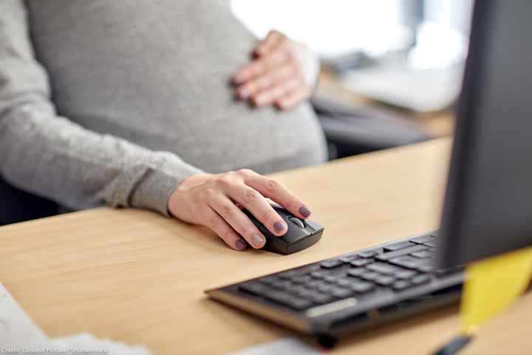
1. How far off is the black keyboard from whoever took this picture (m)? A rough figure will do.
1.2
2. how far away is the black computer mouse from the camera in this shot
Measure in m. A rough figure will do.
1.4
